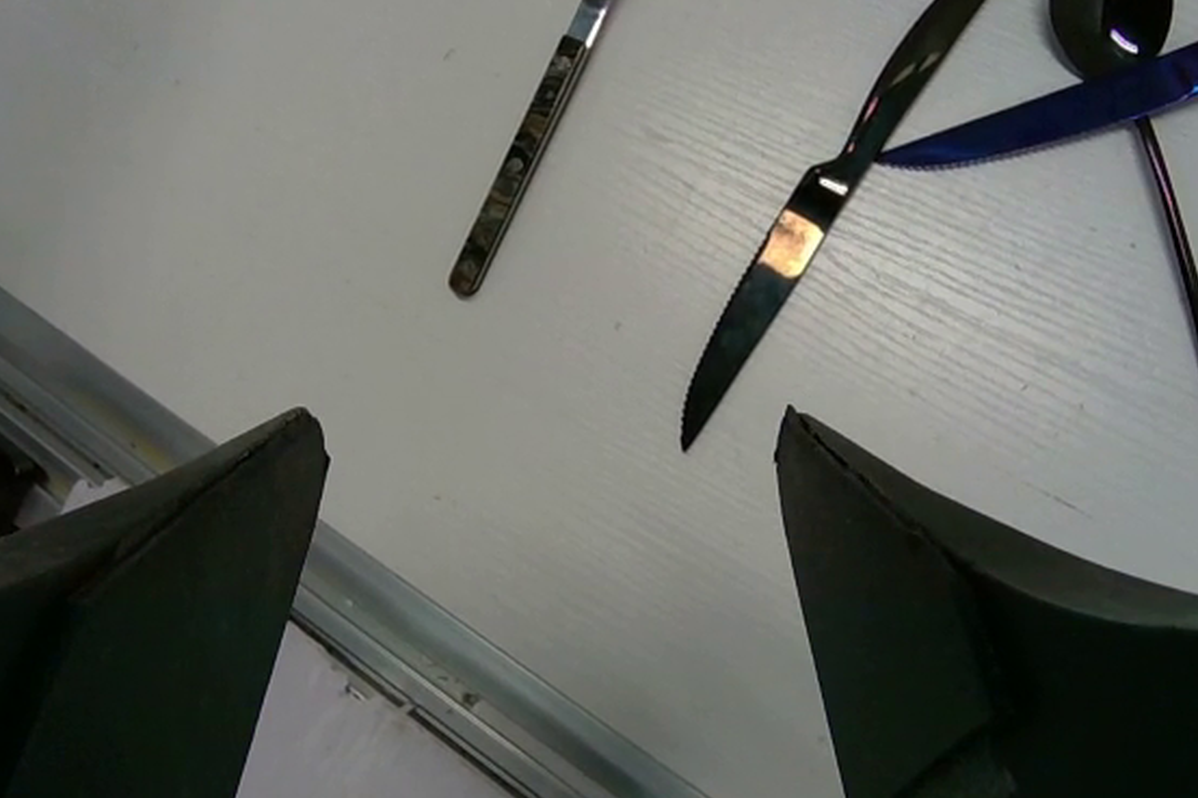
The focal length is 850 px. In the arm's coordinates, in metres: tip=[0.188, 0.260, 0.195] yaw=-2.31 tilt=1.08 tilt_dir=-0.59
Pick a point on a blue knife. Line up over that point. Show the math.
Blue knife: pixel (1196, 68)
Where the gripper would land: (695, 462)
Offset right in the picture: about 0.178 m
Offset up in the picture: about 0.134 m
Picture right, in the arm's axes = (cos(yaw), sin(yaw)) = (cos(-2.31), sin(-2.31)) = (-0.674, -0.739)
Picture up, in the arm's axes = (-sin(yaw), cos(yaw)) = (0.739, -0.674)
Move = offset right * picture right + offset up * picture up = 0.178 * (-0.674, -0.739) + 0.134 * (0.739, -0.674) = (-0.021, -0.222) m
Target = tip + move = (0.188, 0.260) + (-0.021, -0.222) = (0.167, 0.038) m
Length of the move = sqrt((-0.021)^2 + (-0.222)^2) = 0.223 m
Already lined up (within 0.02 m)? 0.223 >= 0.02, so no
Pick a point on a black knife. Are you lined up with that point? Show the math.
Black knife: pixel (827, 187)
Where the gripper would land: (695, 462)
Offset right in the picture: about 0.053 m
Offset up in the picture: about 0.104 m
Picture right, in the arm's axes = (cos(yaw), sin(yaw)) = (cos(-2.31), sin(-2.31)) = (-0.674, -0.739)
Picture up, in the arm's axes = (-sin(yaw), cos(yaw)) = (0.739, -0.674)
Move = offset right * picture right + offset up * picture up = 0.053 * (-0.674, -0.739) + 0.104 * (0.739, -0.674) = (0.041, -0.109) m
Target = tip + move = (0.188, 0.260) + (0.041, -0.109) = (0.229, 0.151) m
Length of the move = sqrt(0.041^2 + (-0.109)^2) = 0.116 m
Lined up (within 0.02 m)? 0.116 >= 0.02, so no
